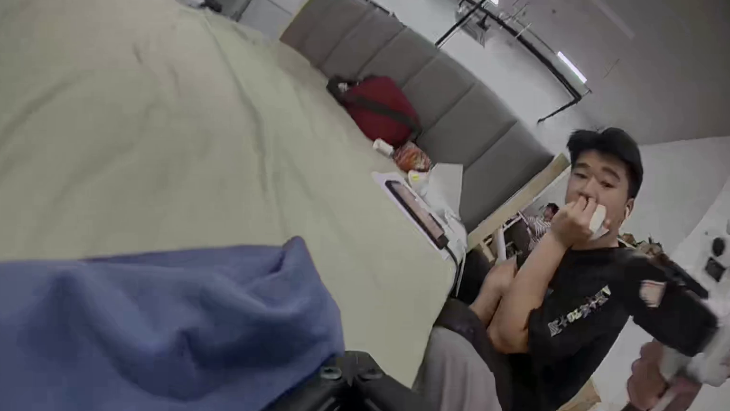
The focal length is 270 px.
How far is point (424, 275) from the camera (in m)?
0.359
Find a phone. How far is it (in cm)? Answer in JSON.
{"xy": [399, 190], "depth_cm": 50.9}
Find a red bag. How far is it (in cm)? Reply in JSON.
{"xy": [374, 102], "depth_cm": 68.5}
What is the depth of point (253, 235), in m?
0.190
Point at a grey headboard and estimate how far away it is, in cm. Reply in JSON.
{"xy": [352, 38], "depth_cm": 79.8}
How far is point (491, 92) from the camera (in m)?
0.663
